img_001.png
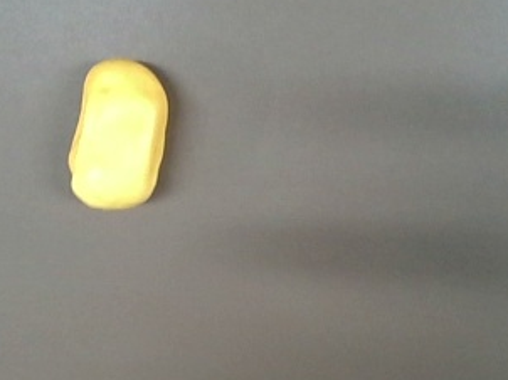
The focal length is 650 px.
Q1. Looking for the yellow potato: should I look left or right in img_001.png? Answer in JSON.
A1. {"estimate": "left"}

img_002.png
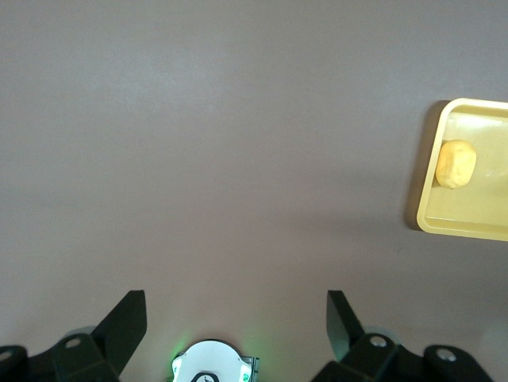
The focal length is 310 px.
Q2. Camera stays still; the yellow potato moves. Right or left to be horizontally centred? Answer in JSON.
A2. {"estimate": "left"}

